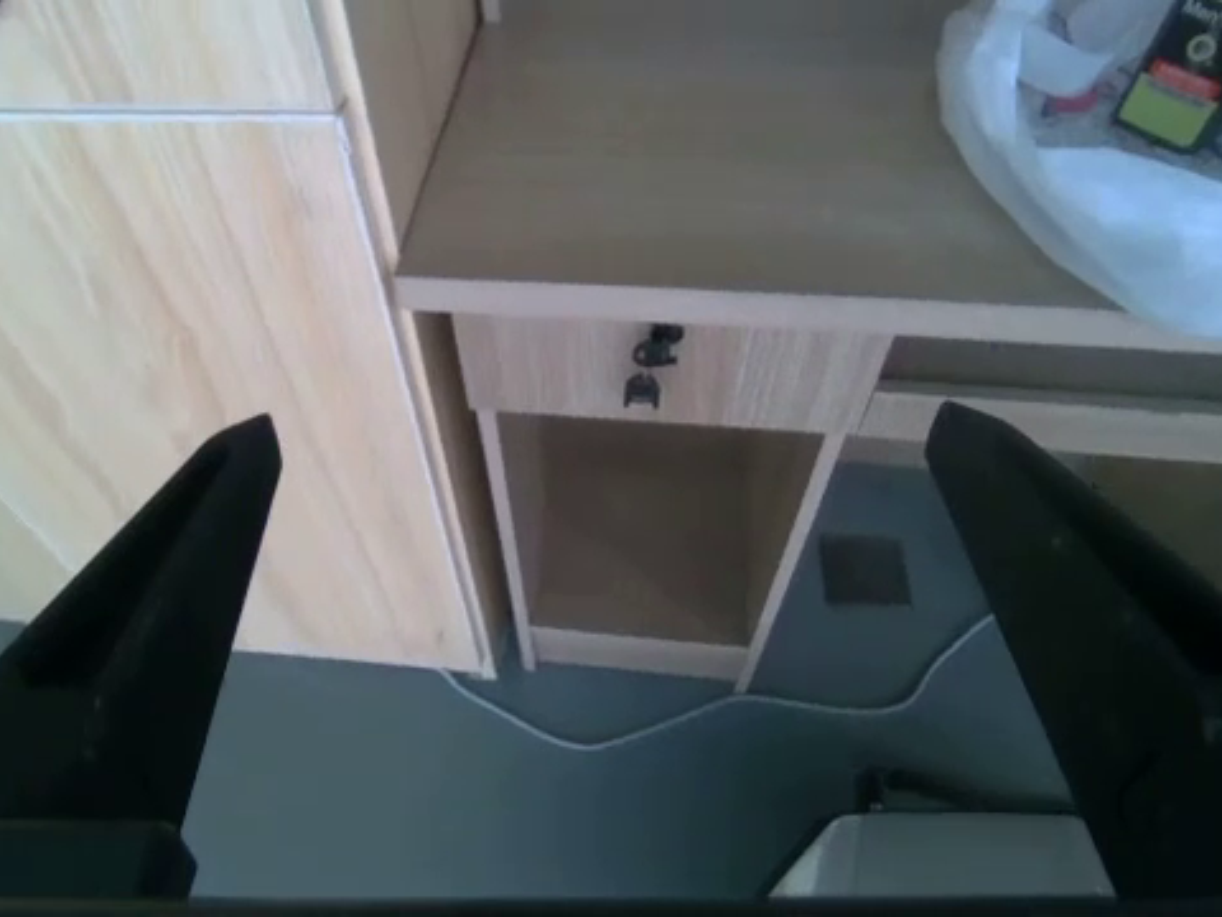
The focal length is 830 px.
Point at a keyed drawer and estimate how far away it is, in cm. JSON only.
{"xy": [734, 378], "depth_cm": 56.8}
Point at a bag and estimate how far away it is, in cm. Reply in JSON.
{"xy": [1202, 250], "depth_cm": 42.9}
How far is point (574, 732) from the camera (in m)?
1.045
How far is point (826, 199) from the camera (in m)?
0.540
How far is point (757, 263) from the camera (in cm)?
50.5
